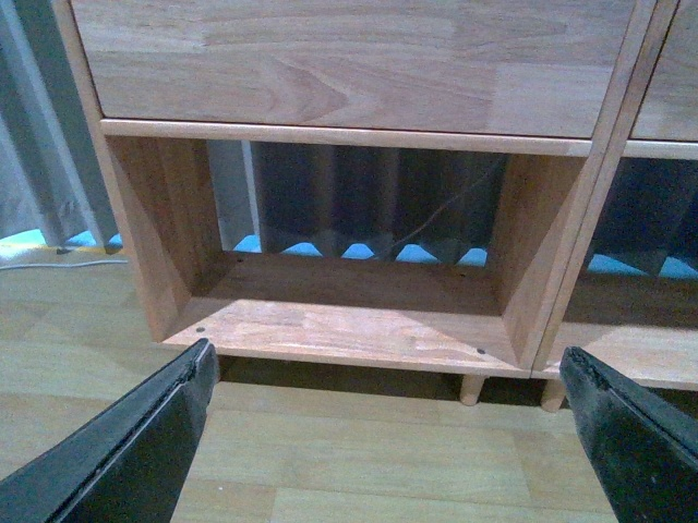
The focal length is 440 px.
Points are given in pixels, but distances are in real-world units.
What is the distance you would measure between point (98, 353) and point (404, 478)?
599 millimetres

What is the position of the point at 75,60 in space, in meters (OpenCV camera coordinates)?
(-0.290, -0.220, 0.458)

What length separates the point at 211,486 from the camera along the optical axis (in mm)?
614

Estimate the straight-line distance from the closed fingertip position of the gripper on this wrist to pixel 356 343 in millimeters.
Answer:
617

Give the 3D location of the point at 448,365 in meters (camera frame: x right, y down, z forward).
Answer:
(0.154, 0.151, 0.671)

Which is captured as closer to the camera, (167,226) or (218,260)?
(167,226)

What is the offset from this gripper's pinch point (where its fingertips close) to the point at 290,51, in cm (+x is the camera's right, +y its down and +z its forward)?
(-6.7, -23.7, 33.0)

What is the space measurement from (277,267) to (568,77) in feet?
1.97

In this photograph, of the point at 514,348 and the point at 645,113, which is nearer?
the point at 645,113

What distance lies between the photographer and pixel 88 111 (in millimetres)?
486

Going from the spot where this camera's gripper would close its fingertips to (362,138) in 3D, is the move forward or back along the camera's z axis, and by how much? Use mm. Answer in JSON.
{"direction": "forward", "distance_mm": 366}

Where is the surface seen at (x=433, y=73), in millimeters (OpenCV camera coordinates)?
(84, -192, 427)

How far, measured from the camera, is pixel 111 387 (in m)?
0.75

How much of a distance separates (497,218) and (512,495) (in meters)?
0.45

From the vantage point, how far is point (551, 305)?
0.58 m

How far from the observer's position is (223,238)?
931 millimetres

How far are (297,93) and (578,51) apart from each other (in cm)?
27.6

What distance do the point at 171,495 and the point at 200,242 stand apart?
0.75 meters

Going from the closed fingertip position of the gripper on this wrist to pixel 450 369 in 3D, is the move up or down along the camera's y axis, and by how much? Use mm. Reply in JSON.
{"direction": "down", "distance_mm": 137}

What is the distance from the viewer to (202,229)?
797 millimetres

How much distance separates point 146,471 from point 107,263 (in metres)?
1.10

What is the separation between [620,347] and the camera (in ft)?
2.19

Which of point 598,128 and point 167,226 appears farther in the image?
point 167,226

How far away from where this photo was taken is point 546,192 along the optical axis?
0.56 metres

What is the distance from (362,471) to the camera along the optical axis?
0.64 metres

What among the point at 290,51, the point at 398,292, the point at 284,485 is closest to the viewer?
the point at 290,51

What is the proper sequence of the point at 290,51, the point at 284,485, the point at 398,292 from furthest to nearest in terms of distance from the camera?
the point at 398,292 > the point at 284,485 > the point at 290,51
